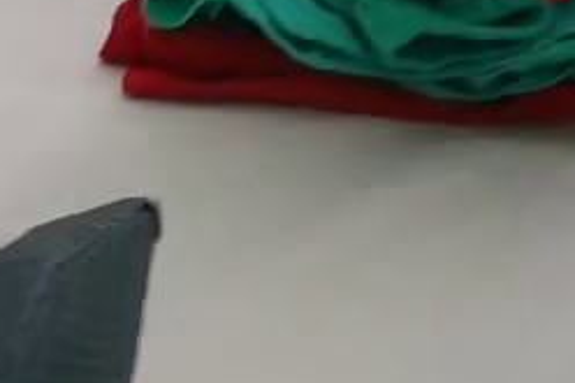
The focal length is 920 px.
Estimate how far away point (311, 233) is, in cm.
31.7
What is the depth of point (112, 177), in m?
0.34
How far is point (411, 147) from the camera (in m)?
0.38
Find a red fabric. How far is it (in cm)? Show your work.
Position in the image: (193, 63)
Endpoints: (111, 32), (515, 125)
Span in pixels = √((515 - 111)² + (125 - 32)²) = 415 px
Physical span ≈ 18.3 cm
Distance from the camera = focal length · physical span / span in pixels = 920 · 18.3 / 415 = 40.6 cm
